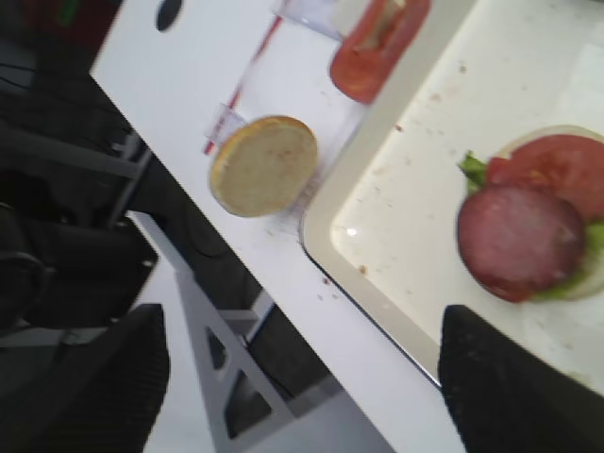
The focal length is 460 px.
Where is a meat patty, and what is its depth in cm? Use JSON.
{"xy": [521, 236], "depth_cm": 21.9}
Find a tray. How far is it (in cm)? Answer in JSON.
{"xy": [494, 71], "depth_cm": 28.3}
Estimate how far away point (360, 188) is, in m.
0.329
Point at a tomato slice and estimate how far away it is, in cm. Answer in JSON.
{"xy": [562, 164], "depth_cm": 22.3}
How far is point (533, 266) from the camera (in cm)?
21.6
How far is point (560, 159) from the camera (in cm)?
22.4
